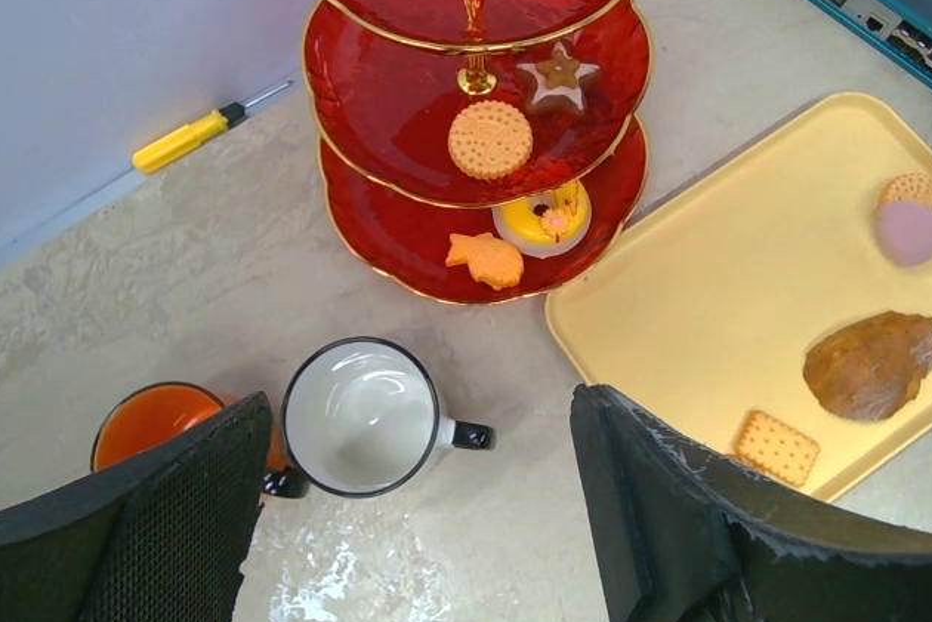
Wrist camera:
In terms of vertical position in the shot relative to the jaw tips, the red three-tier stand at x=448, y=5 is further up.
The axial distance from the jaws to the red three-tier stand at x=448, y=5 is 18.4 cm.
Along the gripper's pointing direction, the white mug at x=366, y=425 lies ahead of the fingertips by 14.8 cm.
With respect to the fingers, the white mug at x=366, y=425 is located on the left.
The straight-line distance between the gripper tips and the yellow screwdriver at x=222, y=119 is 44.9 cm.
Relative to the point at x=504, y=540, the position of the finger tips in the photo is higher.
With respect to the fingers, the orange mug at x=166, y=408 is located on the left.
